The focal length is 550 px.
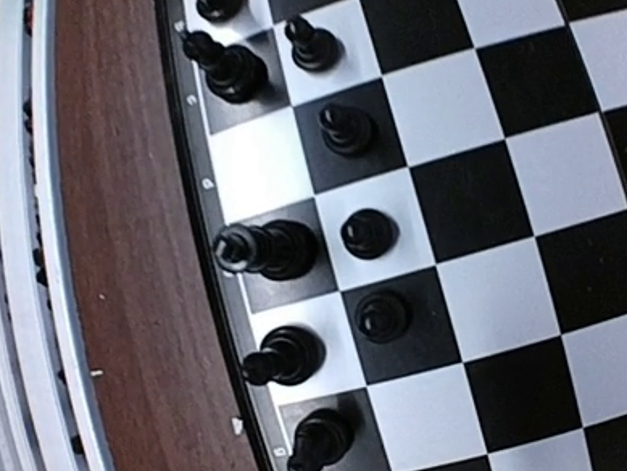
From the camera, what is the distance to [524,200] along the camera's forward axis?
0.157 meters

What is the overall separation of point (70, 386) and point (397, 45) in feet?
0.640

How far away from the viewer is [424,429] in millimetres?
164

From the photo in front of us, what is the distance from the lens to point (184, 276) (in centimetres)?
20.9

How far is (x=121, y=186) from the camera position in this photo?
22.0cm

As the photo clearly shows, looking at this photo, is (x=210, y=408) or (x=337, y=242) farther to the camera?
(x=210, y=408)

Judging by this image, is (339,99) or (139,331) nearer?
(339,99)

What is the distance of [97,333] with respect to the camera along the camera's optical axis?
22.1 centimetres

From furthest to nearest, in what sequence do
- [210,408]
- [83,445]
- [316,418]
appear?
[83,445] > [210,408] > [316,418]

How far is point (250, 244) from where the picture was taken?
0.143 meters

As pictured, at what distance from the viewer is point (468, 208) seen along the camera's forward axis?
0.162m

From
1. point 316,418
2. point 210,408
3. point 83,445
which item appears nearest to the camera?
point 316,418

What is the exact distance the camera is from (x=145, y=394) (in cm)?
21.3

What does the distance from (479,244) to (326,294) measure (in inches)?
1.99

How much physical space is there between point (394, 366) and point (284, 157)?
76 millimetres

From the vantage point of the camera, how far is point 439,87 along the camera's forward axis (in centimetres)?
16.6

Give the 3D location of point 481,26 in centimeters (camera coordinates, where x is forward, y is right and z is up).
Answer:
(16.3, 5.3, 6.8)

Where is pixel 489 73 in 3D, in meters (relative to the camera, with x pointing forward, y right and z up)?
(0.162, 0.055, 0.052)

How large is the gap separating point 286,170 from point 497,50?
0.259 feet

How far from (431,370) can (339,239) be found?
0.050 meters

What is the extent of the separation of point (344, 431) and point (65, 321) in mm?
135

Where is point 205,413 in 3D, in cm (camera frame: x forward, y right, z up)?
(20.5, -4.3, -6.9)
